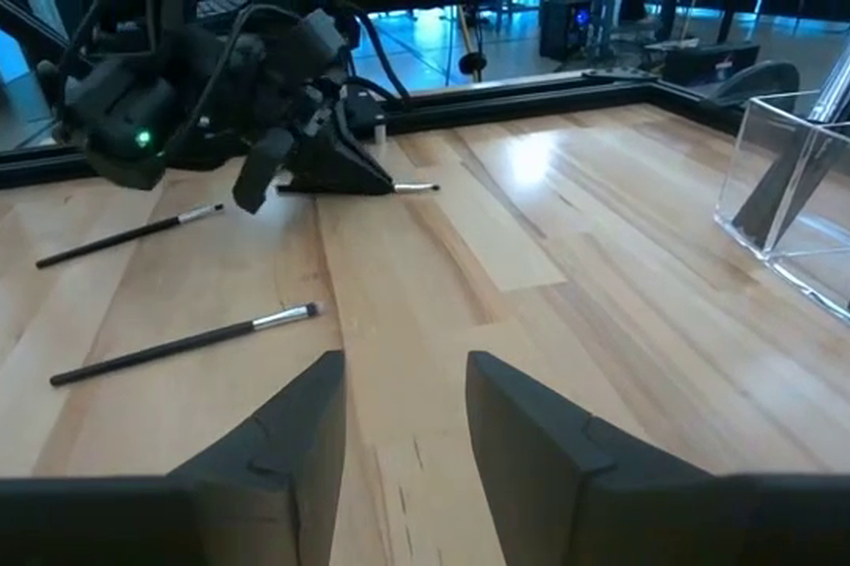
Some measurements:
If the hand keeps moving straight where it points, how far until the fingertips are level with the thin dark handle seen at (x=238, y=329), in m? Use a full sentence. Answer: The approach-axis offset between the TCP and the thin dark handle seen at (x=238, y=329) is 0.158 m.
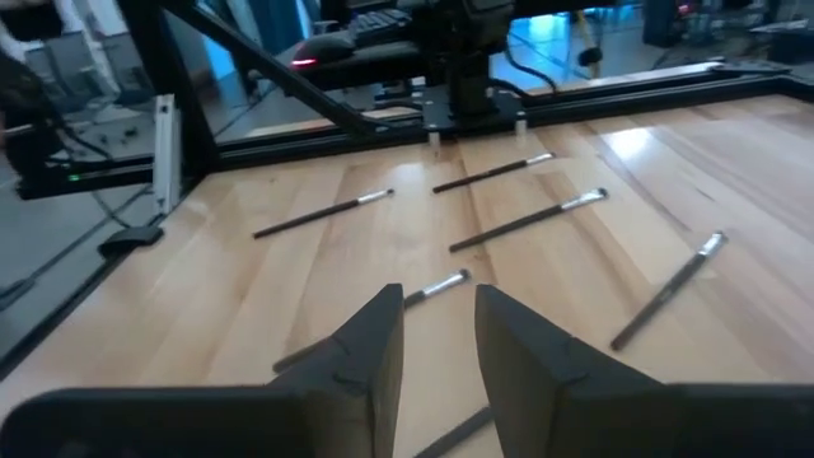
If the hand keeps moving straight where it points, how far until the fingertips are level with the stick seen at (x=719, y=239), in m? Use a full sentence. Answer: The approach-axis offset between the TCP and the stick seen at (x=719, y=239) is 0.165 m.
